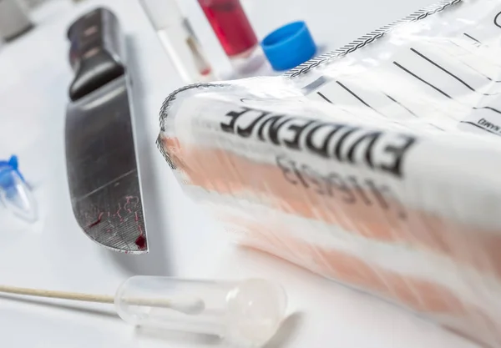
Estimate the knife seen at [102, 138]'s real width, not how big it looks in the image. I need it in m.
0.027 m.
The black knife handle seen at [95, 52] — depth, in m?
0.406 m.
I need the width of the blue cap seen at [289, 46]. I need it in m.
0.017 m.
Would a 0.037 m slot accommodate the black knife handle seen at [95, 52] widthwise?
Yes.
